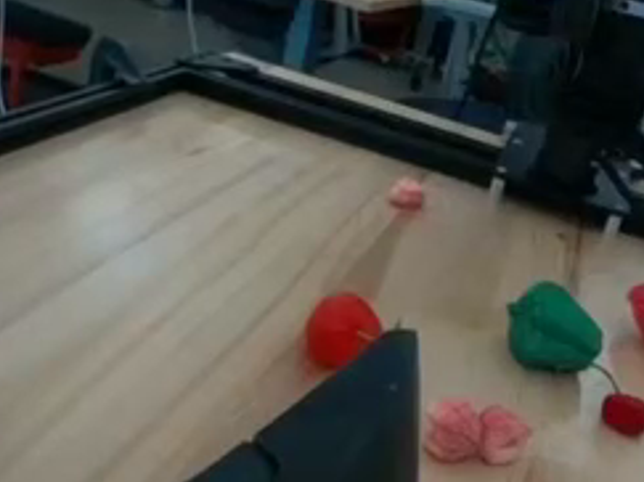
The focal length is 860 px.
Operator: Which of these two is further from the camera: pixel x=345, y=454, pixel x=133, y=311?
Robot: pixel x=133, y=311
Operator: Which object, pixel x=526, y=414 or pixel x=377, y=234, has more distance to the camera?
Robot: pixel x=377, y=234
Operator: Let me know whether pixel x=547, y=350 is farther from the camera than 200mm. Reply YES or NO.
Robot: YES
Operator: depth from camera for pixel x=125, y=112
(in mm)
Robot: 745mm
